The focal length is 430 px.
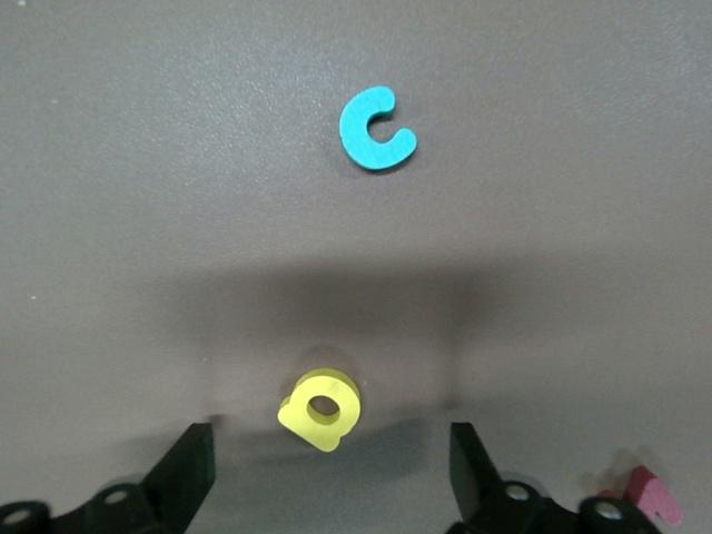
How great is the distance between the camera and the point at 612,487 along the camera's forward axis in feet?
0.556

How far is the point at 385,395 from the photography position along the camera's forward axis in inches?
6.23

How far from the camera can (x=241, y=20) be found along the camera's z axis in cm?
13.4

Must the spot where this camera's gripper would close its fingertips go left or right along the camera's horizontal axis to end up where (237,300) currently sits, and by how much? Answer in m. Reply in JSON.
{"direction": "left", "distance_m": 0.032}

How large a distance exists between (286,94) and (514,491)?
132mm

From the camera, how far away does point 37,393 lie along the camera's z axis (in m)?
0.151

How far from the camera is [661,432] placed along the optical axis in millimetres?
166

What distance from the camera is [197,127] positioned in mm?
139

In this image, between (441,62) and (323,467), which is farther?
(323,467)

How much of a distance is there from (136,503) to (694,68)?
8.32 inches

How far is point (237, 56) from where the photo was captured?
13.6 cm

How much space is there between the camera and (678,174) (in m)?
0.149

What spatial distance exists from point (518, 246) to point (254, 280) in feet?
0.305

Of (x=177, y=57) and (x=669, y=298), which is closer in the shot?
(x=177, y=57)

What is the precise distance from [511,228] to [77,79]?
0.150m

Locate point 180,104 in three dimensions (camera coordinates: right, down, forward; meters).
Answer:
(-0.057, -0.054, 0.138)

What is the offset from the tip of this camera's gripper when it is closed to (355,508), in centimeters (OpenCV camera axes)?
(0.9, 2.9, 0.1)

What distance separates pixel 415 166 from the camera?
14.5cm

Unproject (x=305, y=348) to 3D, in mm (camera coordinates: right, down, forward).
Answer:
(-19, 27, 154)

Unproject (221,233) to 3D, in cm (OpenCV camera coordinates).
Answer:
(-4.6, -1.3, 14.5)

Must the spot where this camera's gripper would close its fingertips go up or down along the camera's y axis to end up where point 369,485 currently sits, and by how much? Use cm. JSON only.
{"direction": "down", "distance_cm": 2.0}

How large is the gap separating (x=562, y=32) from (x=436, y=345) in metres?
0.113

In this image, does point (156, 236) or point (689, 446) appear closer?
point (156, 236)

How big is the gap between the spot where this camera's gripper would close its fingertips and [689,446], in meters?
0.140

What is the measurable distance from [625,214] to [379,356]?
10.0 cm
